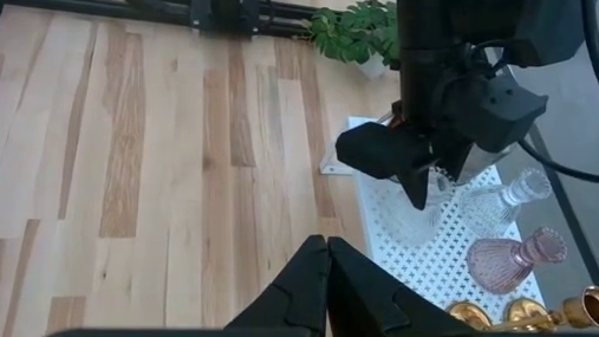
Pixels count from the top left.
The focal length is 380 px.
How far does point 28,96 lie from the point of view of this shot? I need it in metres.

0.575m

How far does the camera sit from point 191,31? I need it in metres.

0.732m

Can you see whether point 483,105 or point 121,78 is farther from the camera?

point 121,78

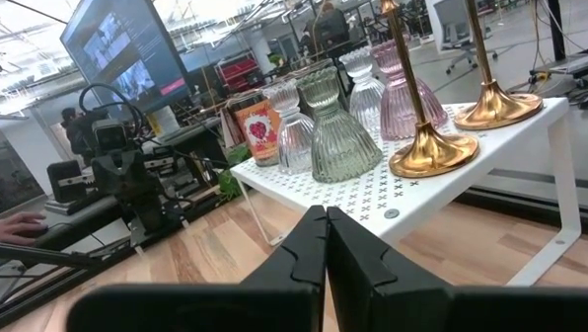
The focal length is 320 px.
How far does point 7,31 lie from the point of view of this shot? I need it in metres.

3.180m

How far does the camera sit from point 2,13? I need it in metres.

3.133m

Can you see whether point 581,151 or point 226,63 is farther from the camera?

point 226,63

